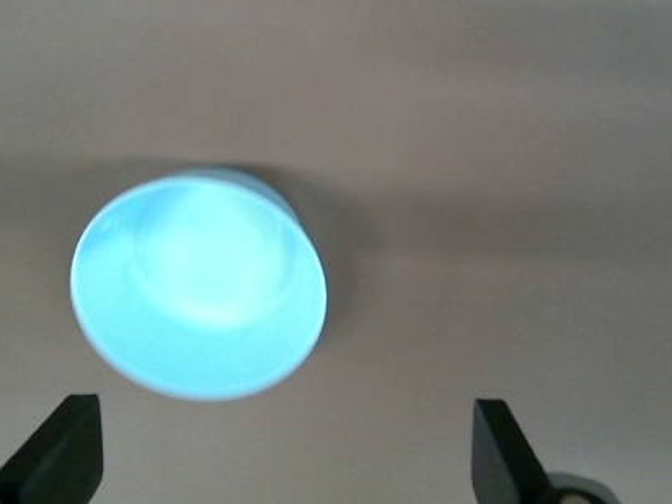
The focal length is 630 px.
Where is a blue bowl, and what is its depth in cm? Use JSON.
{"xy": [198, 289], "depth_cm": 34.4}
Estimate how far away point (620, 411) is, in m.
0.38
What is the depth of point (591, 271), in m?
0.34
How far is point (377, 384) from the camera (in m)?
0.37
